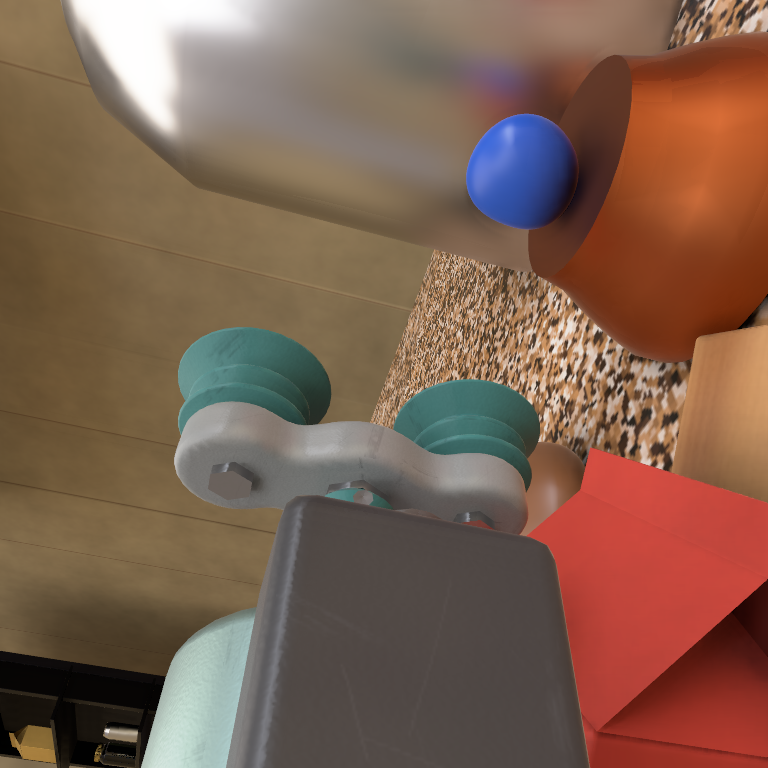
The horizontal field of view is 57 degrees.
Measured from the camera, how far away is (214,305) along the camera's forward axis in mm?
1616

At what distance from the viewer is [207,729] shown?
0.08 m

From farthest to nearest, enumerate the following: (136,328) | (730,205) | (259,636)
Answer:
1. (136,328)
2. (730,205)
3. (259,636)

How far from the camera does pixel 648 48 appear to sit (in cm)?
33.1

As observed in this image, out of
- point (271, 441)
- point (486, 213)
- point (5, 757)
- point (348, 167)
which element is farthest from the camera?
point (5, 757)

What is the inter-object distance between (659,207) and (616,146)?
2.4 cm

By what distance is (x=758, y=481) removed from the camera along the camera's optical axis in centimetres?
19.0

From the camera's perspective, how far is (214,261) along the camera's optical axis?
5.033 feet

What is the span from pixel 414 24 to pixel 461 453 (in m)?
0.26

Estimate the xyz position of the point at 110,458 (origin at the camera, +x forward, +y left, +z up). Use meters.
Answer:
(2.000, 0.782, -0.213)

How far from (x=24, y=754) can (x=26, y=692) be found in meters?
0.45

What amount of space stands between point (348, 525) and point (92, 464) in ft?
6.99

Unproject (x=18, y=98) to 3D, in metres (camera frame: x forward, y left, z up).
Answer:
(1.308, 0.683, 0.534)

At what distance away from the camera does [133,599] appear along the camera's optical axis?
8.292 feet

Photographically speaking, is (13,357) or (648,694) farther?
(13,357)

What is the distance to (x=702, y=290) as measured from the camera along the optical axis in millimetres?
223

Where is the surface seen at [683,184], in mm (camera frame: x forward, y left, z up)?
(214, -92, 61)

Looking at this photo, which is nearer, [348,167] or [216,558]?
[348,167]

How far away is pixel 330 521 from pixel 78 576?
267.1 centimetres

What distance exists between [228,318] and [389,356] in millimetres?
392

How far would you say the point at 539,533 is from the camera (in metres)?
0.22

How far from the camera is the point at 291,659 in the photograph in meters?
0.06
